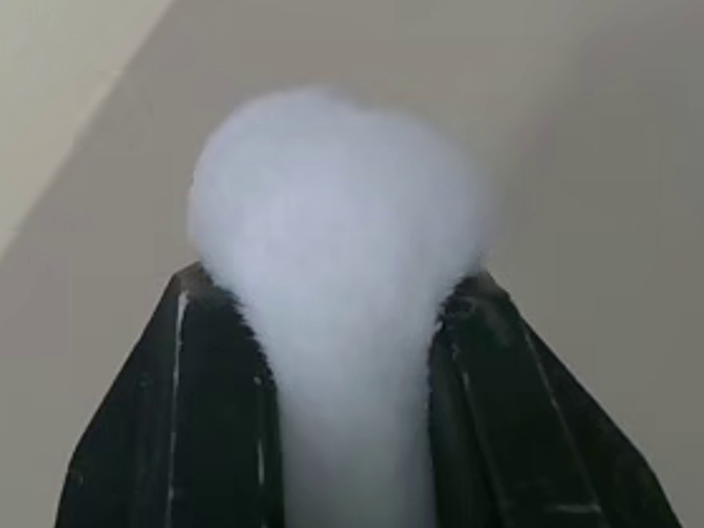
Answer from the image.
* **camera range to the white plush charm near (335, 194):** 0.077 m
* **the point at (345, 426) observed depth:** 0.072 m
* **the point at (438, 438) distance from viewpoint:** 0.072 m
